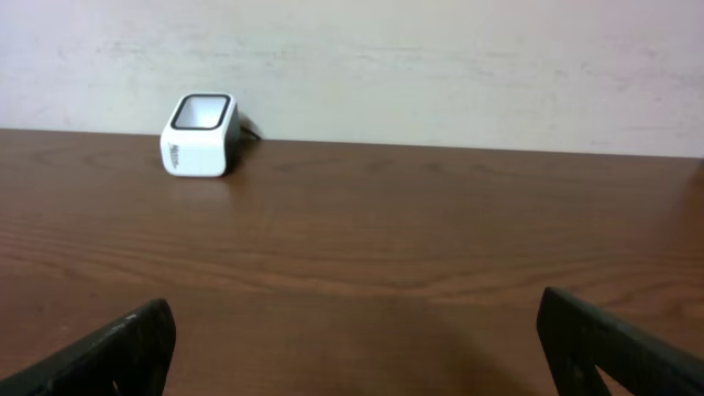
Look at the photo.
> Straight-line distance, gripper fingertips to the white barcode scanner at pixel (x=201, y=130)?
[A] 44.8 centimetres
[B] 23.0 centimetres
[A] 44.8 centimetres
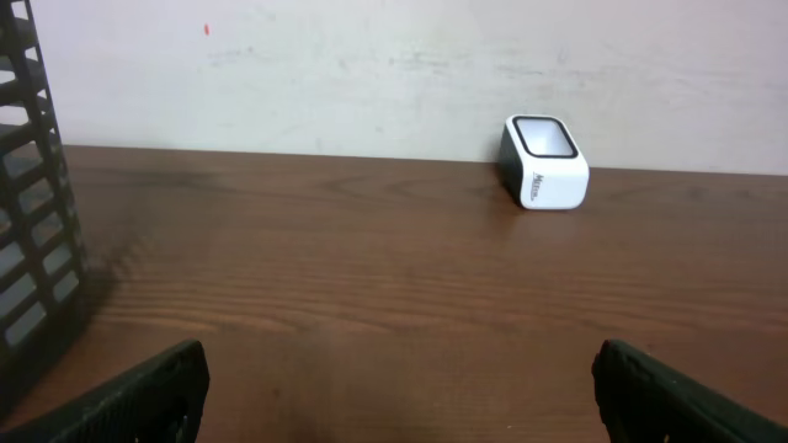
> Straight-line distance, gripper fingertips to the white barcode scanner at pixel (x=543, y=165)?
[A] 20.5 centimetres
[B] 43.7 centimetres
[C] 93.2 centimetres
[B] 43.7 centimetres
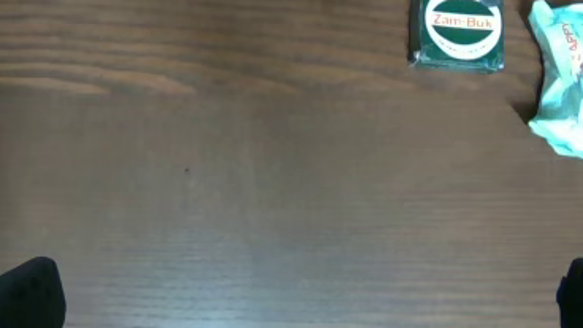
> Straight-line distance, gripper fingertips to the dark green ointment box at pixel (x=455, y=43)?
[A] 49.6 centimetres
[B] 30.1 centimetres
[B] 30.1 centimetres
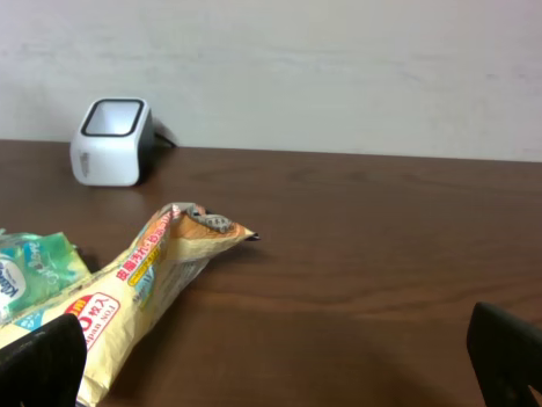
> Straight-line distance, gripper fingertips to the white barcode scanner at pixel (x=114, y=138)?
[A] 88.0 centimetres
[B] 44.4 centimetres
[B] 44.4 centimetres
